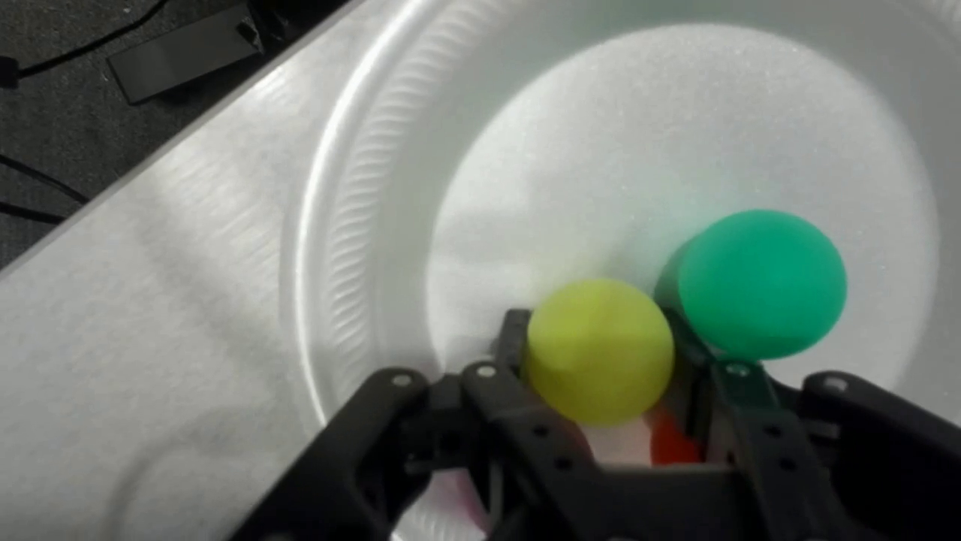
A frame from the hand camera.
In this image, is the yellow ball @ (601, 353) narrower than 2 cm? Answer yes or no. no
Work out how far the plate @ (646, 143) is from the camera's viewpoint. In this image, the depth of the plate @ (646, 143) is roughly 16.0 cm.
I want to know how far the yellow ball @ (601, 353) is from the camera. From the viewpoint of this photo, the yellow ball @ (601, 353) is 14.1 cm away.
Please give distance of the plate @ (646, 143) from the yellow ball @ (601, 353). distance from the plate @ (646, 143) to the yellow ball @ (601, 353) is roughly 6.4 cm
